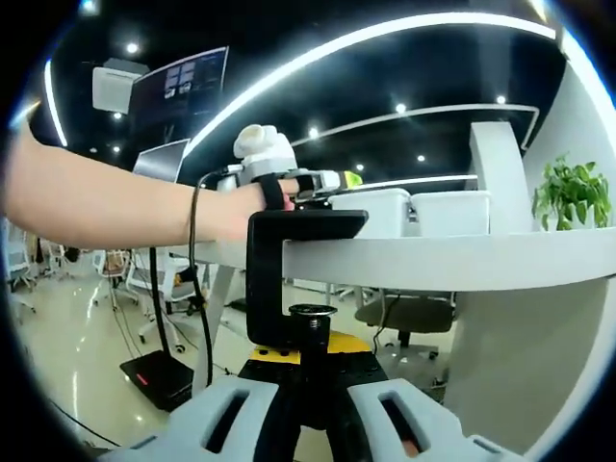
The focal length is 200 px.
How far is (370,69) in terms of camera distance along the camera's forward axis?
187.4cm

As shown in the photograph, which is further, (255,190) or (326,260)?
(255,190)

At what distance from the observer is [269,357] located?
76 mm

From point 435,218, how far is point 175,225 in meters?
0.927

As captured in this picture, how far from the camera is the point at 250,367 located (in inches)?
2.61

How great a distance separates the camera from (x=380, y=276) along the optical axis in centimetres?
9.4

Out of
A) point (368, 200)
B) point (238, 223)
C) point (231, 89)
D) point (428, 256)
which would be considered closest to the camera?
point (428, 256)

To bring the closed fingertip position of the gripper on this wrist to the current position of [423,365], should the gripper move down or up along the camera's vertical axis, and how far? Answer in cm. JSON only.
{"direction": "down", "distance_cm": 72.2}

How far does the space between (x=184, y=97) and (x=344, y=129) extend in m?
2.914

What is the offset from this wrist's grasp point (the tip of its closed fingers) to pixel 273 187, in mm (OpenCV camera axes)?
(-61, -106, 97)

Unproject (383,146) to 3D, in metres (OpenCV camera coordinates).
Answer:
(1.300, -1.676, 3.617)

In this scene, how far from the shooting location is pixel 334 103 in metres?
2.613

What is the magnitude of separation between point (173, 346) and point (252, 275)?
1454 millimetres

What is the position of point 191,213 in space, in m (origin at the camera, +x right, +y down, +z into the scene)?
(-0.117, -0.017, 0.162)

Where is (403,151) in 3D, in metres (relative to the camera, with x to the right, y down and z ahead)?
(1.739, -1.619, 3.621)

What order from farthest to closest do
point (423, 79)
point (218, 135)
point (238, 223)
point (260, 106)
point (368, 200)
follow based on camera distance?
point (218, 135) → point (260, 106) → point (423, 79) → point (368, 200) → point (238, 223)

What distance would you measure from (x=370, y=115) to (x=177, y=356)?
3.657m

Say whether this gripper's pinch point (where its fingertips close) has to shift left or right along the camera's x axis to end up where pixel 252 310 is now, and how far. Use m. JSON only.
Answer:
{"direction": "left", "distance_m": 0.041}

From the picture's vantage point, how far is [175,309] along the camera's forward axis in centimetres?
121.4

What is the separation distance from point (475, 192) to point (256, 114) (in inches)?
130.92

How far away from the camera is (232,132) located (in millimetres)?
3346

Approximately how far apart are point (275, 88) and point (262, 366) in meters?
3.129

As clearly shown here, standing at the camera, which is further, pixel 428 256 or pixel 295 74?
pixel 295 74

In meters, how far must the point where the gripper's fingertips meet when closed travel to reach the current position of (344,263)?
0.045

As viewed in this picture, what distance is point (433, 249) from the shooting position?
0.263ft

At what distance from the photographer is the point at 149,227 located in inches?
5.14

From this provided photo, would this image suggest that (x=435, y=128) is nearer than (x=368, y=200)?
No
